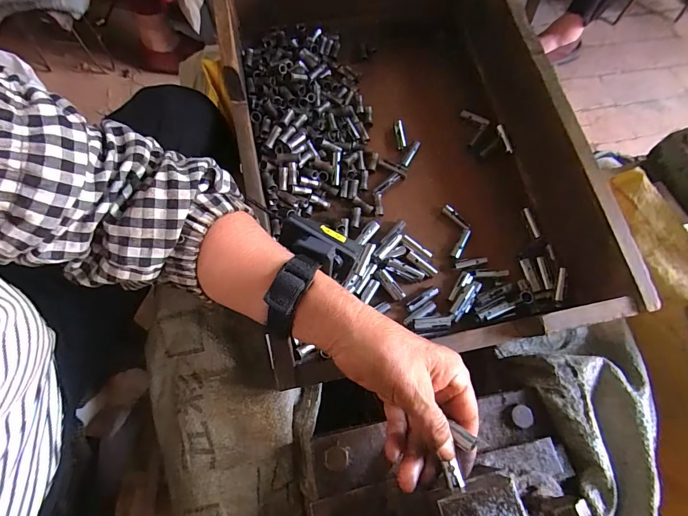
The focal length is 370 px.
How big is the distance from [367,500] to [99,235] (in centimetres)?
29.3

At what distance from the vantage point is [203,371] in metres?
0.37

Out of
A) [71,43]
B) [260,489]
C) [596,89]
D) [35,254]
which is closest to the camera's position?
[35,254]

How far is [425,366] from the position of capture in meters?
0.26

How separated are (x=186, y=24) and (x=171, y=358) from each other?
3.040 feet

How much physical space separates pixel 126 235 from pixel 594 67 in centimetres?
136.0

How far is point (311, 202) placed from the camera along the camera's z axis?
412mm

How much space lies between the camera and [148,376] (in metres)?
0.54

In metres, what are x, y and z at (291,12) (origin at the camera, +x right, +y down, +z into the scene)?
(-0.066, -0.311, 0.473)

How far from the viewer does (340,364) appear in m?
0.29

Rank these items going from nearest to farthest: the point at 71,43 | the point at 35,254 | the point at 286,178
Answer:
the point at 35,254 → the point at 286,178 → the point at 71,43

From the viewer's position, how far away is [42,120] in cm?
22.6

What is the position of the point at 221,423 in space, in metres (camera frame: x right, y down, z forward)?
(-0.113, 0.153, 0.345)

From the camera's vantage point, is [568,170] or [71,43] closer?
[568,170]

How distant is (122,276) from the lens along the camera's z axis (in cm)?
27.9

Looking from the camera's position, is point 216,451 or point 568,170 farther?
point 568,170

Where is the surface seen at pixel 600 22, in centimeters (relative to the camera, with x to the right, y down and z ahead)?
(86.2, -79.1, 125.4)

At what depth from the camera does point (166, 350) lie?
1.246 feet

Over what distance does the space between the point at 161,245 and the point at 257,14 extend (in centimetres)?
35.5

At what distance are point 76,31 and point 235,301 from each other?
3.399ft

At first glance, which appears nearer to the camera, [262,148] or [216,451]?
[216,451]

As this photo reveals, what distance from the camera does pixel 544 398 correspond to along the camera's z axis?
13.11 inches

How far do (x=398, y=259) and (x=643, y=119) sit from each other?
1068 mm
